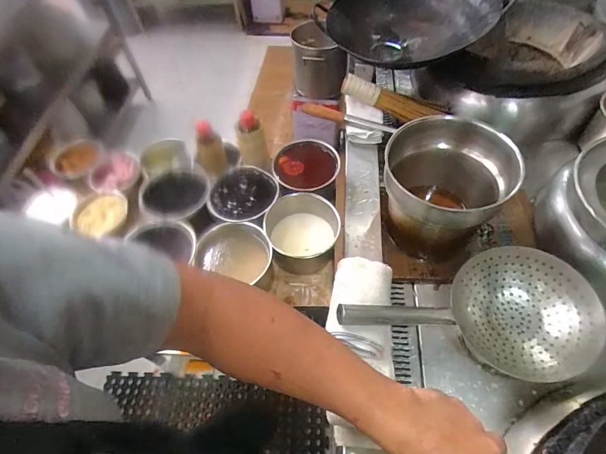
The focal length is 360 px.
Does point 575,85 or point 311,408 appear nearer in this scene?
point 311,408

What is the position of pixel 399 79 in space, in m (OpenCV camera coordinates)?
(0.310, -0.474, 1.146)

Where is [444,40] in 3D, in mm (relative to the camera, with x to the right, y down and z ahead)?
(379, -501, 962)

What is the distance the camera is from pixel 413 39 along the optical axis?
1.007 m

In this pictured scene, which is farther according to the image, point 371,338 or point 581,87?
point 581,87

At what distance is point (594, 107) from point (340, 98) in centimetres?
99.6

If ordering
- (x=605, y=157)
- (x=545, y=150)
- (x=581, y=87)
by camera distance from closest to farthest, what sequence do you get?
(x=605, y=157)
(x=581, y=87)
(x=545, y=150)

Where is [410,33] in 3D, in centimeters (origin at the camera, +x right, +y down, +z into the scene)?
(30.2, -54.4, 100.3)

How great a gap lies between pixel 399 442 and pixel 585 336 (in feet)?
1.583

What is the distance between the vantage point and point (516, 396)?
24.43 inches

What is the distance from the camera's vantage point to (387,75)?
1.136 m

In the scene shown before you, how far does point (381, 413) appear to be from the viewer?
0.319 meters

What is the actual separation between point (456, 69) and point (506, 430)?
962 mm

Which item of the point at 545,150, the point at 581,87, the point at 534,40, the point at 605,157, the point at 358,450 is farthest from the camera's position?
the point at 534,40

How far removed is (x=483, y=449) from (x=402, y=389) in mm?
83

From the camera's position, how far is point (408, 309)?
61.1 cm

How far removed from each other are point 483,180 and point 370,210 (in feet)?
0.786

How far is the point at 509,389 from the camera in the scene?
0.627m

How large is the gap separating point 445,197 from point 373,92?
34.1 centimetres

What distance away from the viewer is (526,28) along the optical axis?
113.1 cm

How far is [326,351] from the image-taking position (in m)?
0.340

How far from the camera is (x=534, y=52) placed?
1.154 meters

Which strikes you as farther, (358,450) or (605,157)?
(605,157)
